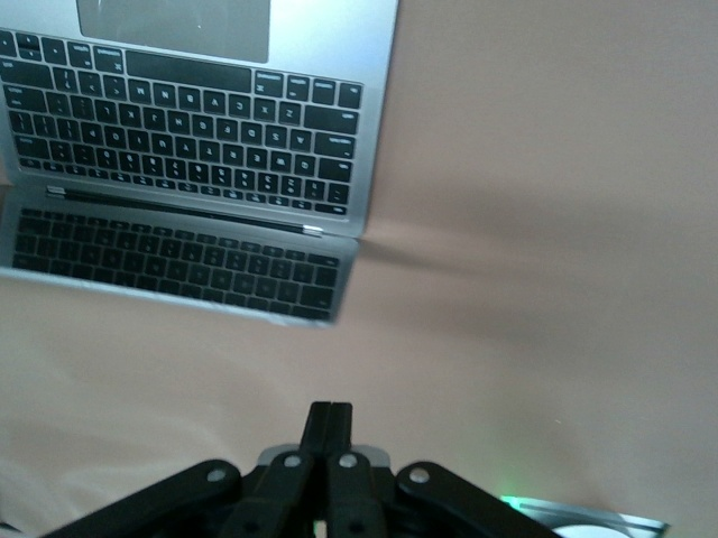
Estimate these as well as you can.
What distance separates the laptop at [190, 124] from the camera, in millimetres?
About 334 millimetres.
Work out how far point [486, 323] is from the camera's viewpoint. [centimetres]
About 40.0 centimetres.
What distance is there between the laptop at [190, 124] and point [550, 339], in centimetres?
About 36.2 centimetres.
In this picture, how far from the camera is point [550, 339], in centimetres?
About 40.2 centimetres.
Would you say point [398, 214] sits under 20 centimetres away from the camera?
No.
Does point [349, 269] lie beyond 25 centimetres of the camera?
Yes.
